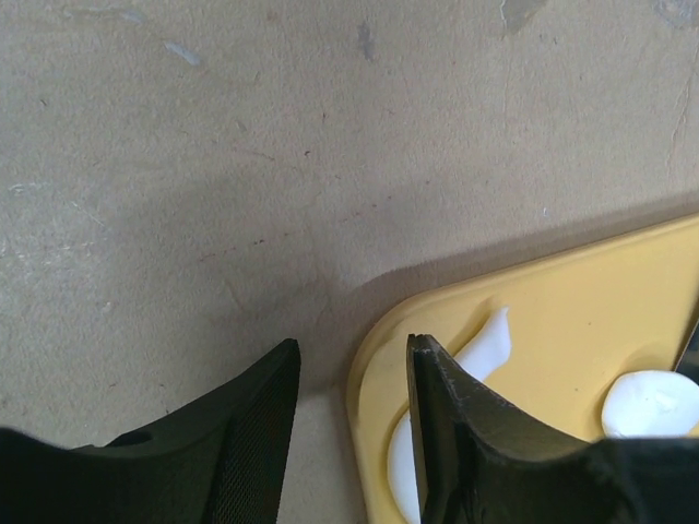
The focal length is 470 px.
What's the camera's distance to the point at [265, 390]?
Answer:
About 4.2 inches.
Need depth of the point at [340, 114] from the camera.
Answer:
About 5.7 inches.
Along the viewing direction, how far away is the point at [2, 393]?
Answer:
About 5.1 inches.
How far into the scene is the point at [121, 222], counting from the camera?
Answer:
About 5.2 inches.
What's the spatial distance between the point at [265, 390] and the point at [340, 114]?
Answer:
About 3.3 inches.
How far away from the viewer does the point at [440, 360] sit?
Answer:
About 4.9 inches.
